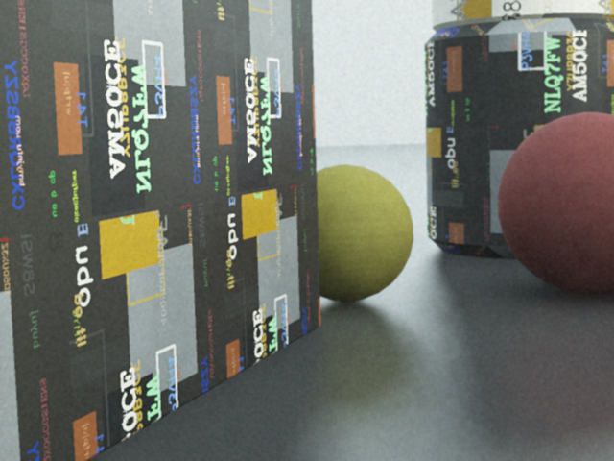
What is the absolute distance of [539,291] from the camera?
31.9 centimetres

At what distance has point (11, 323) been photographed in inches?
5.77

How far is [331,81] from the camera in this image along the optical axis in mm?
2595

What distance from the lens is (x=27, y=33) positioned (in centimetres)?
14.9

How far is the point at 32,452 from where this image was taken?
0.152 m

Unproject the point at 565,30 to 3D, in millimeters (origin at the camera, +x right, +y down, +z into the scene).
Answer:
(99, -76, 377)

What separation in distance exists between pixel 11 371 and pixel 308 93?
5.32 inches

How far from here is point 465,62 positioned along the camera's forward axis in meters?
0.391

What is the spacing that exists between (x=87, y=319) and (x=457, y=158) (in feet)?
0.840

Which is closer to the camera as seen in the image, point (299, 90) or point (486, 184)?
point (299, 90)

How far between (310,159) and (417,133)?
2388mm

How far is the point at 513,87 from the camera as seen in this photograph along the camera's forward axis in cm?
38.1

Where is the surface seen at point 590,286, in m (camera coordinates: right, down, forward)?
(0.086, 0.017, 0.300)

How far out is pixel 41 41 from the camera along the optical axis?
0.153m

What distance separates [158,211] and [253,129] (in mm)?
48

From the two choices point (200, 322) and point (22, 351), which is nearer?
point (22, 351)

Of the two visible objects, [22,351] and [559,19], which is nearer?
[22,351]
